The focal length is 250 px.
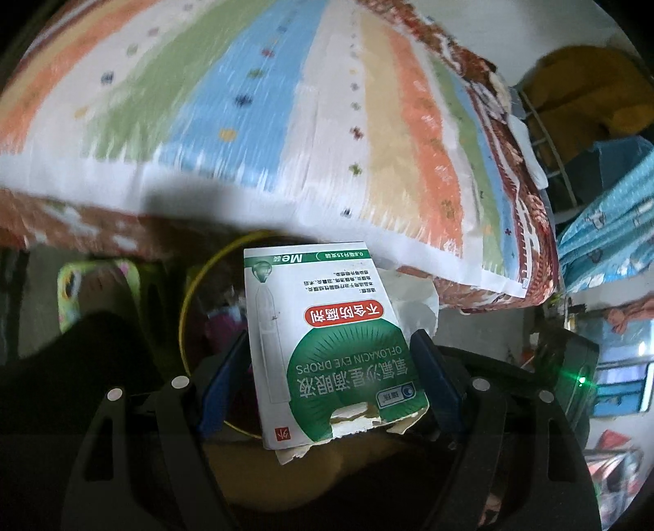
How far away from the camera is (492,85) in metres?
0.784

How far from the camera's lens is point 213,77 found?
204 mm

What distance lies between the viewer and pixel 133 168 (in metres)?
0.163

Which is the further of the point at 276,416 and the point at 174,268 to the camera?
the point at 174,268

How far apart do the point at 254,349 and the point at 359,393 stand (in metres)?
0.047

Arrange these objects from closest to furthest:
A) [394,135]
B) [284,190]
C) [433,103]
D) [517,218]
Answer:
[284,190]
[394,135]
[433,103]
[517,218]

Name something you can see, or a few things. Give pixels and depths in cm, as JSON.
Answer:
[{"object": "eye-drop box", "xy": [323, 347], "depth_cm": 10.4}]

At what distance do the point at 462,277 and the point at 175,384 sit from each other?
42.2cm

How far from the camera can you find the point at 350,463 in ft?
0.923

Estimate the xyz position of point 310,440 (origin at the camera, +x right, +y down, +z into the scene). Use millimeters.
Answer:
(-8, 66, 81)

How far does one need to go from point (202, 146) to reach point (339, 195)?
0.151m

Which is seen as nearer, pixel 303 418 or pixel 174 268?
pixel 303 418

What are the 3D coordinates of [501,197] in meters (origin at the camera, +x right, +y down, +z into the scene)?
(0.438, -0.189, 0.519)

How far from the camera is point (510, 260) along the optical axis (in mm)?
477

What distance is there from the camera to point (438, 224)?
13.60 inches

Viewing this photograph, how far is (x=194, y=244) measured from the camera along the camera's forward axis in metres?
0.295

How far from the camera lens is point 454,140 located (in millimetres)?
457

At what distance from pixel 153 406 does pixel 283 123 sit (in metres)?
0.272
